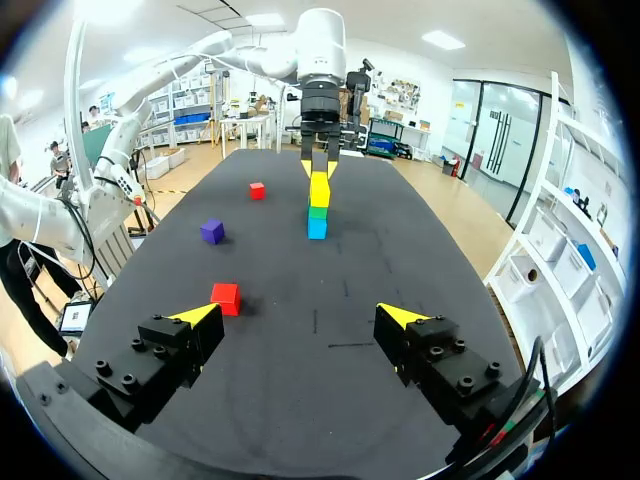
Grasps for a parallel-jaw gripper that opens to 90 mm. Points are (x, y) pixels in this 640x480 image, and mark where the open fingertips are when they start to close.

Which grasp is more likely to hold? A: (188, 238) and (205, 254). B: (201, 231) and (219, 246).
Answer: B

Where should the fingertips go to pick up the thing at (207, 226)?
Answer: [[192, 238], [235, 229]]

